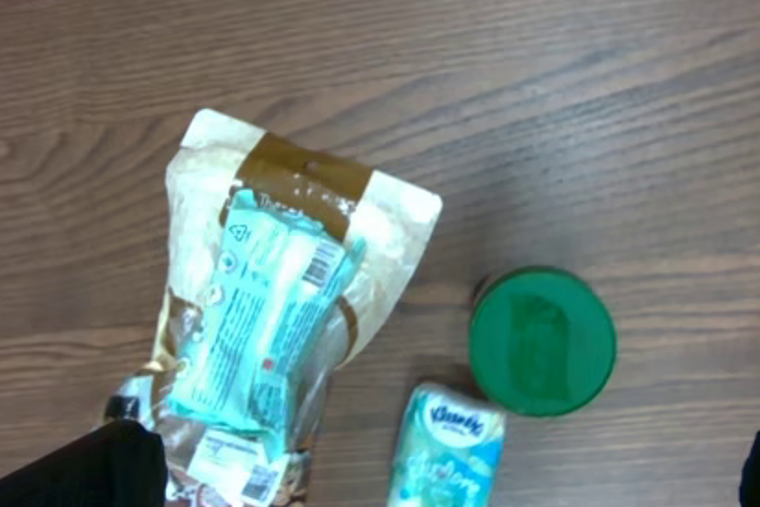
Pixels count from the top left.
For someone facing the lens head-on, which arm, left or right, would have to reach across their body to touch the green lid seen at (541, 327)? Right.
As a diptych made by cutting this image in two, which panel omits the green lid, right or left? Left.
